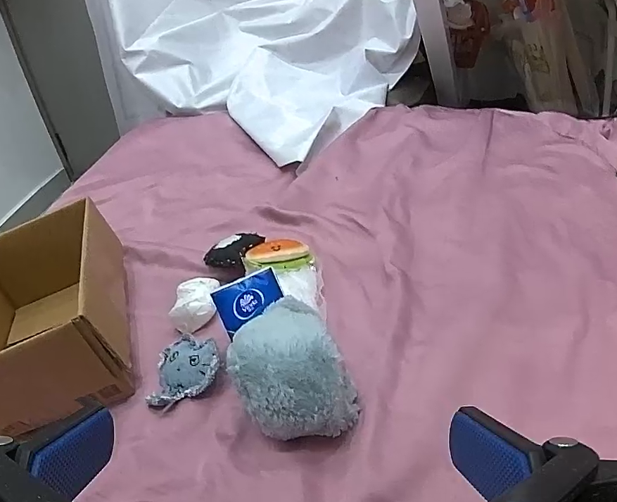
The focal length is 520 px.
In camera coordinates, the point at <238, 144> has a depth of 71.8 cm.
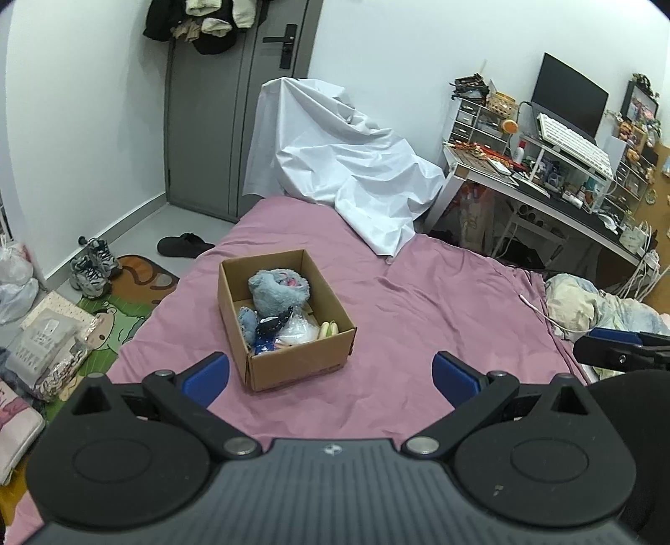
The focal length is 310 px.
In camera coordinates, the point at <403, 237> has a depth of 78.9 cm.
